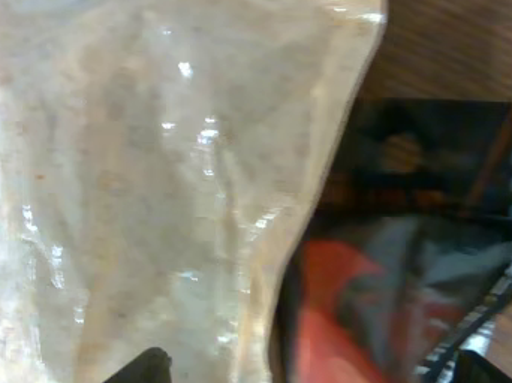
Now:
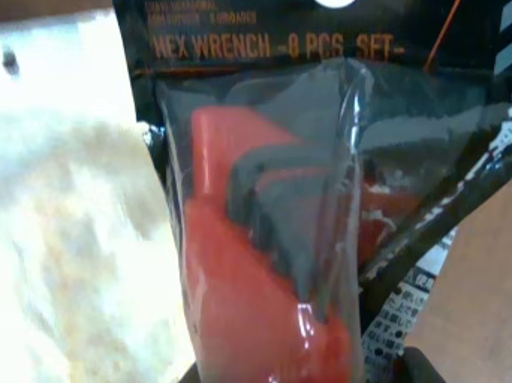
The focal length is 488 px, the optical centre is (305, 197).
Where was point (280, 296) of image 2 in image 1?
moved
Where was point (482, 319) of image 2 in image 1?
out of view
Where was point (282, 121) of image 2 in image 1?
moved
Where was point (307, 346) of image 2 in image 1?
moved
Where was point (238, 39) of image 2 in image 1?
moved
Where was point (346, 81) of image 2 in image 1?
moved
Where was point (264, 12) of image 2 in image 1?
moved
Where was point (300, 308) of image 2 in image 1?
moved
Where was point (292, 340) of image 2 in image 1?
moved
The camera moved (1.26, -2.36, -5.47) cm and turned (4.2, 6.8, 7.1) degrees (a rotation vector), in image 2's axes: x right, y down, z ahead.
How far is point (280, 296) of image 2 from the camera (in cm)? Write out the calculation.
Match in image 1: it moved, so can't triangulate
Depth by eye: about 6.6 cm
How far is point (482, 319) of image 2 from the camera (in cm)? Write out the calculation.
Match in image 1: out of view, so can't triangulate
Depth by eye: about 18.5 cm
